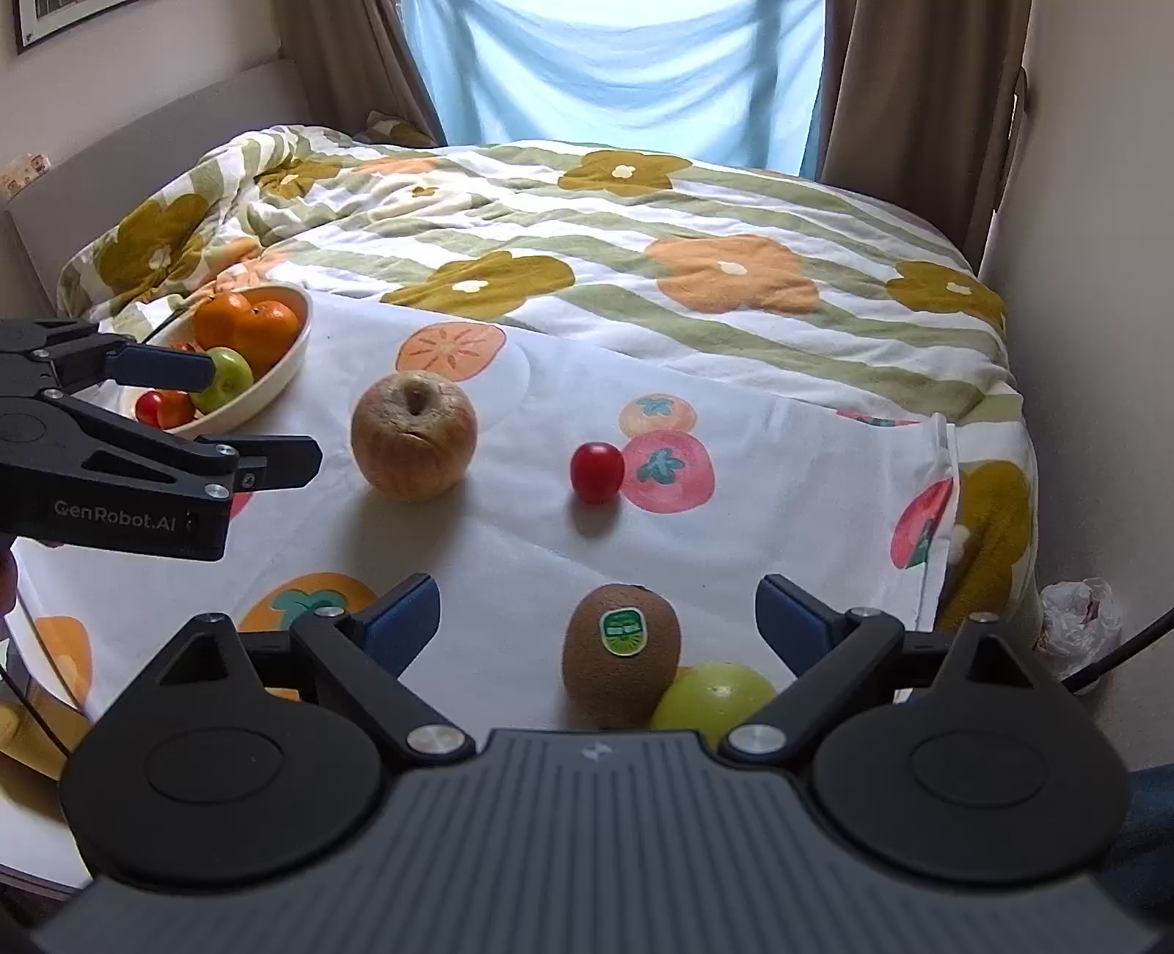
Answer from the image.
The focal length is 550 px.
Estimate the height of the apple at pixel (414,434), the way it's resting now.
Its top is 6.1 cm up.
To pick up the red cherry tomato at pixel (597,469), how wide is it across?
Maybe 2.9 cm.
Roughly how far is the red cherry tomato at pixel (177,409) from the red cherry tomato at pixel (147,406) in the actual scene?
About 3.6 cm, straight-line.
